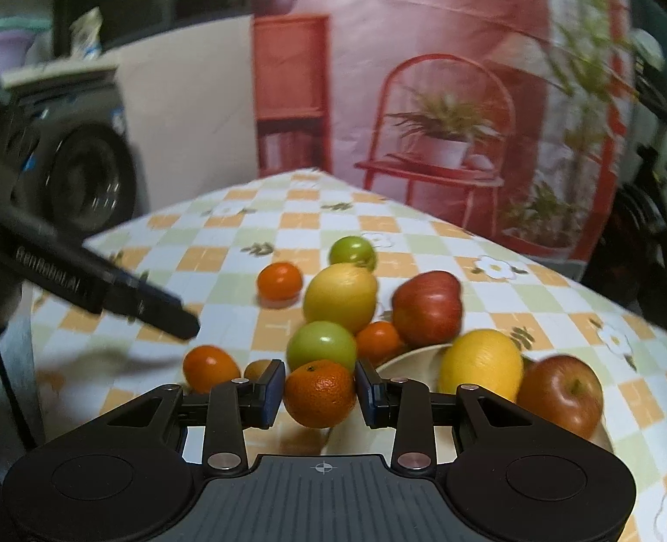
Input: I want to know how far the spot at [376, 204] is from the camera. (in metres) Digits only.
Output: 0.517
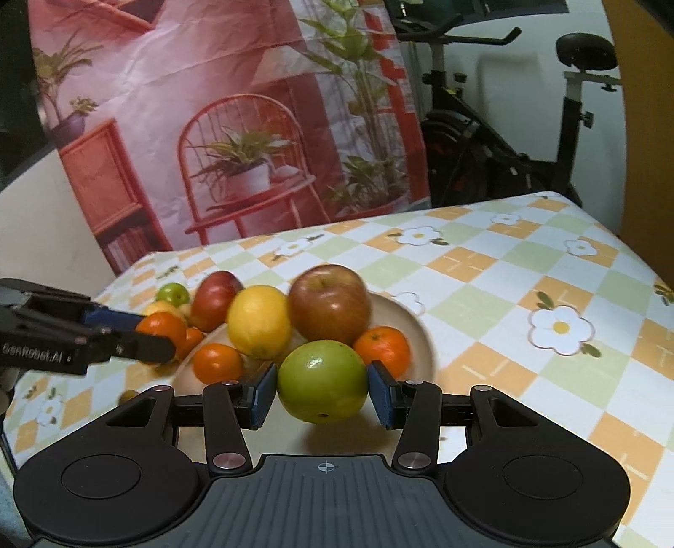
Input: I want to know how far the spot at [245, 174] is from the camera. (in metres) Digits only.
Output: 0.915
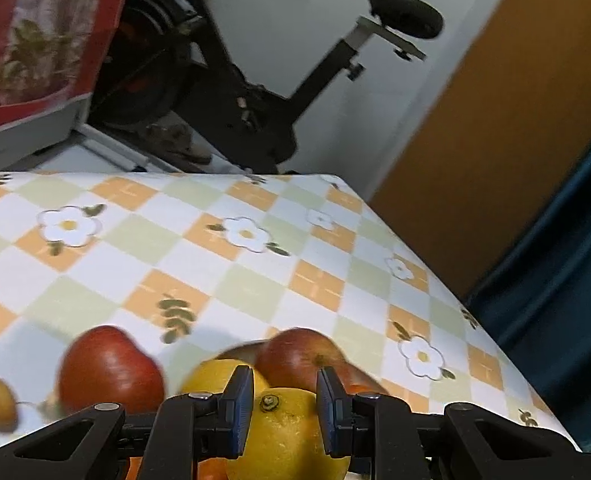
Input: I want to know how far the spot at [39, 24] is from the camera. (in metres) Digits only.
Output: 0.767
